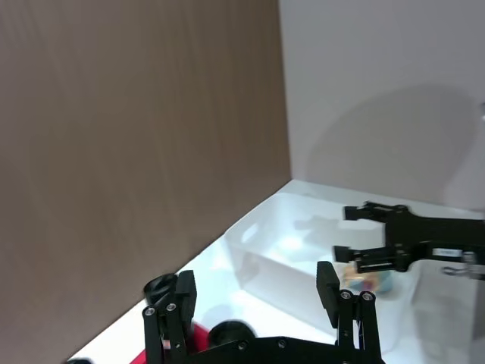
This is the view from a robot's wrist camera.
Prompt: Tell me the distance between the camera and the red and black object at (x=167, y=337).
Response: 13.6 cm

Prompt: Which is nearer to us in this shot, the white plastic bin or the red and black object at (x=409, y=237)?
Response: the red and black object

